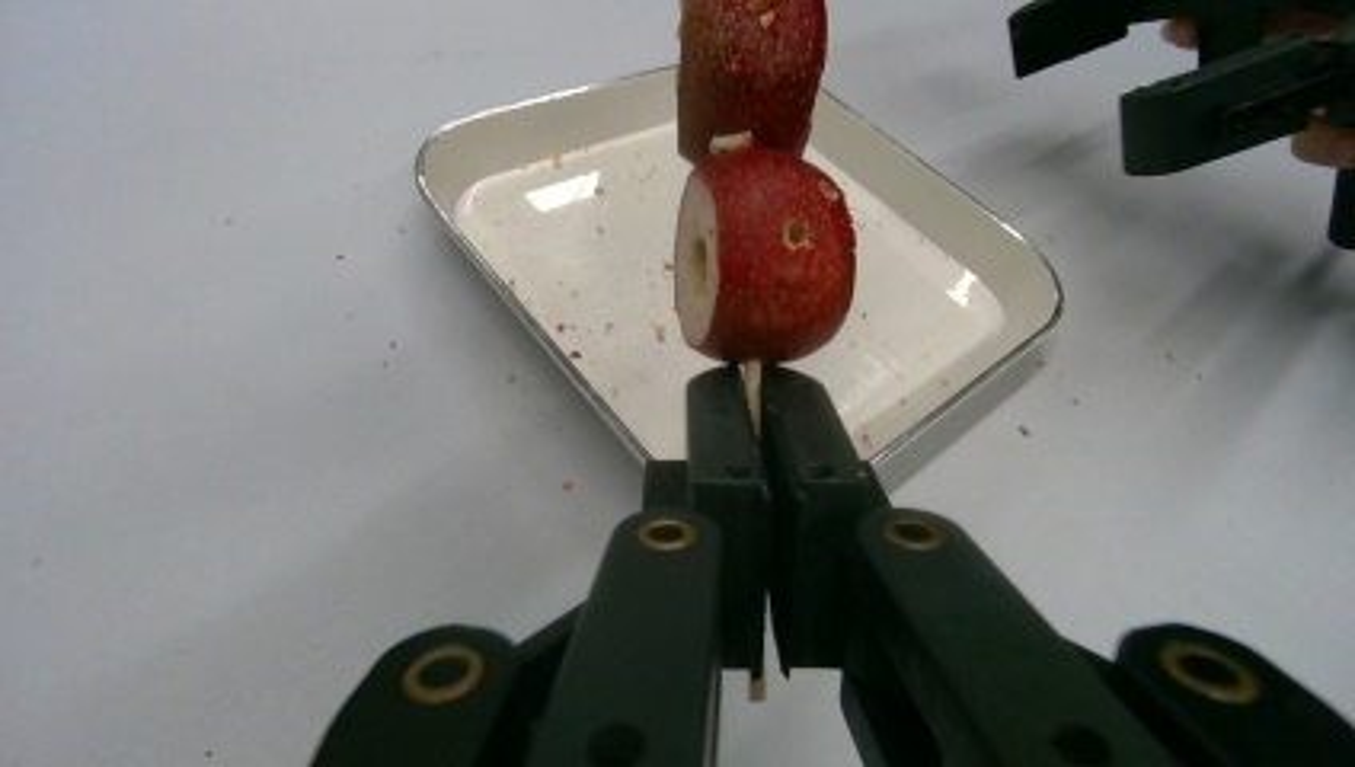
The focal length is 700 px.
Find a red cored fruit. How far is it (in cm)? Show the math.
Pixel: (765, 247)
Opposite edges: (765, 151), (765, 359)
Size in pixels = 359 − 151 = 208 px
Real size ≈ 2.8 cm
Distance from the camera = focal length × real size ÷ size in pixels = 700 × 2.8 ÷ 208 = 9.4 cm
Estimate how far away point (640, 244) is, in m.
0.21
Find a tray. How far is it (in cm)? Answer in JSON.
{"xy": [551, 174], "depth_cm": 21.9}
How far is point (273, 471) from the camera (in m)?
0.15
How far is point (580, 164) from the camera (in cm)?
22.5
